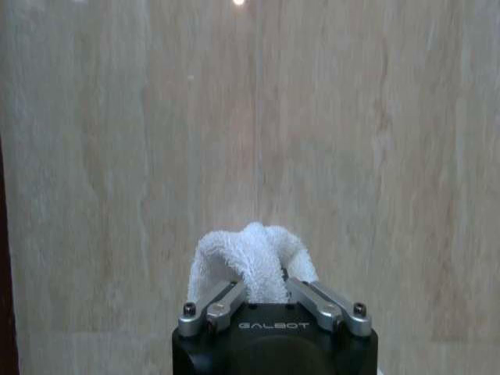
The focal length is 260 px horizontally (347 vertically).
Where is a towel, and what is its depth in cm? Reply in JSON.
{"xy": [252, 255], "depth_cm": 16.0}
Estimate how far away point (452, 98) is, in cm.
23.4
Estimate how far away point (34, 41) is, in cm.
24.6
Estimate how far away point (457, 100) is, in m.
0.234
